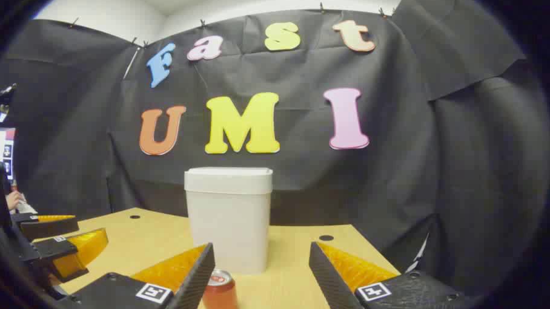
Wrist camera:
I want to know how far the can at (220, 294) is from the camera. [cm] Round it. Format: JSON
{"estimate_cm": 21}
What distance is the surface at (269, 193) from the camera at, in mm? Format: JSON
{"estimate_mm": 418}
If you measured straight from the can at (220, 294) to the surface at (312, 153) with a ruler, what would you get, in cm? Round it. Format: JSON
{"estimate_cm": 66}
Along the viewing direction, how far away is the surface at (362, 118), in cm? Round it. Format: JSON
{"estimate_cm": 73}
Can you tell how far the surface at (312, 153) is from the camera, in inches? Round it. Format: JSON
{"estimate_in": 31}
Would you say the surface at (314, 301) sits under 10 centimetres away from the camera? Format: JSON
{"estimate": false}
